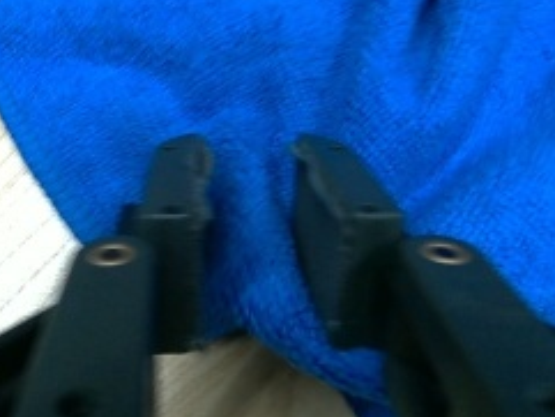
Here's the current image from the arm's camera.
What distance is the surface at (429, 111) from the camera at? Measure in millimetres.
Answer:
103
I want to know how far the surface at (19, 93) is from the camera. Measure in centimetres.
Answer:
10.6
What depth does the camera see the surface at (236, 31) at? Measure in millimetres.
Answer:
112
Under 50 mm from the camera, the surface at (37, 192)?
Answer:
No
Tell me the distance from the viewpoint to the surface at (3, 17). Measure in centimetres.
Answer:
11.1
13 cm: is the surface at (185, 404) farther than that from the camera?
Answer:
No
